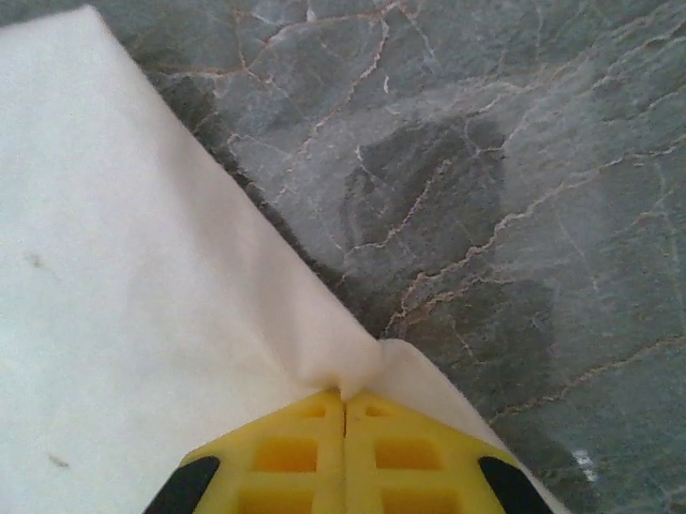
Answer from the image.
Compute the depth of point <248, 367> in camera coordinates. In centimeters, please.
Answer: 9.4 cm
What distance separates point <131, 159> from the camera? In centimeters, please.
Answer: 9.0 cm
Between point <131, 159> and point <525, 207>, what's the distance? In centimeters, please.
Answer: 8.3 cm
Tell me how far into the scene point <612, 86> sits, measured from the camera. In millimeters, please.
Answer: 75 mm
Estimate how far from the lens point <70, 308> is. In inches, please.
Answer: 4.0 in
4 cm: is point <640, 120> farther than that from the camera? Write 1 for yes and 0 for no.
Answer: 1
